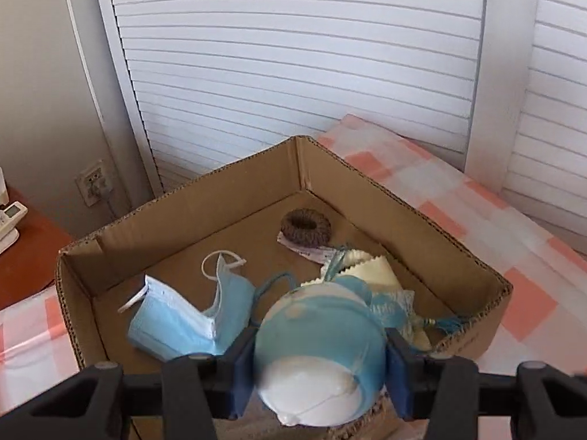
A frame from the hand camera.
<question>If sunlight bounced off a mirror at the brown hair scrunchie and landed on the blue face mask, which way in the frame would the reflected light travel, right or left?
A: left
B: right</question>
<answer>A</answer>
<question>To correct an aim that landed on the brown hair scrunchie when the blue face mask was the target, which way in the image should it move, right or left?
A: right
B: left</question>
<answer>B</answer>
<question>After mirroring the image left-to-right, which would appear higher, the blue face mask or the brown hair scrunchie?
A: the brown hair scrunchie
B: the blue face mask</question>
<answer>A</answer>
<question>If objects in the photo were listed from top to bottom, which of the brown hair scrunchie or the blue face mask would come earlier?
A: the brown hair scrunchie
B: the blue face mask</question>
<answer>A</answer>
